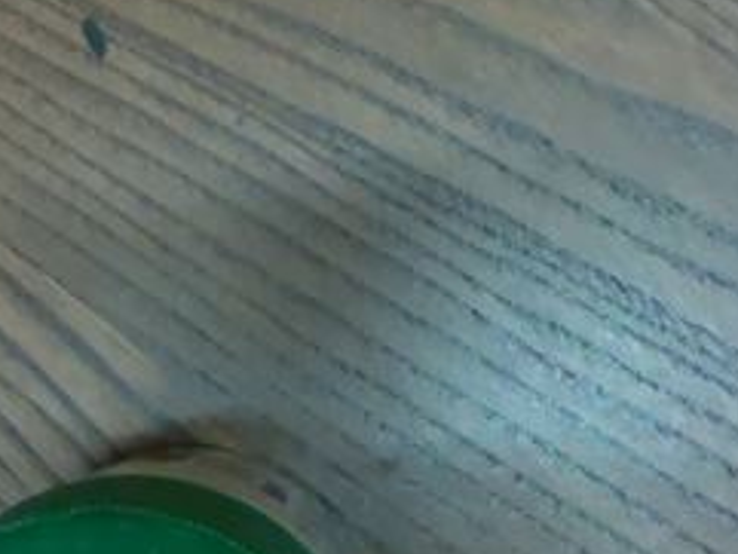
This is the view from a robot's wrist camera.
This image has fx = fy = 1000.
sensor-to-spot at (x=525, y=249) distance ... 202 mm
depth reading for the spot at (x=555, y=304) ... 201 mm
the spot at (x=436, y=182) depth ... 203 mm
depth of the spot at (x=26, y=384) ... 194 mm
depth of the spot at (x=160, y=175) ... 200 mm
